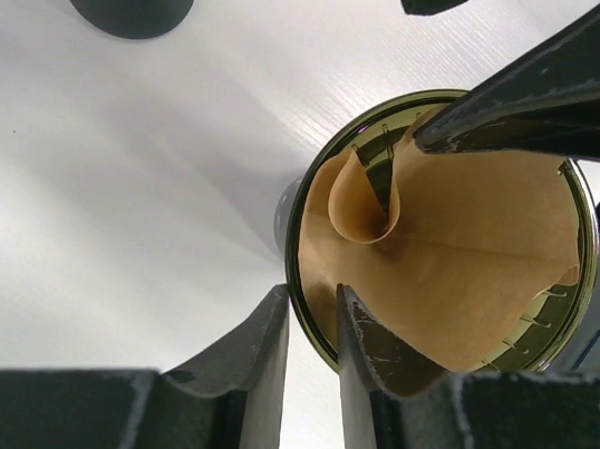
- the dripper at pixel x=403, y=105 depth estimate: 153 millimeters
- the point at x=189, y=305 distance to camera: 323 millimeters
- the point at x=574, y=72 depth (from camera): 81 millimeters
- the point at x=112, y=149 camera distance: 313 millimeters
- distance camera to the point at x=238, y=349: 90 millimeters
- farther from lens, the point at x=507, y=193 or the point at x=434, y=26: The point at x=434, y=26
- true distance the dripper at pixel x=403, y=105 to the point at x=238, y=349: 105 millimeters
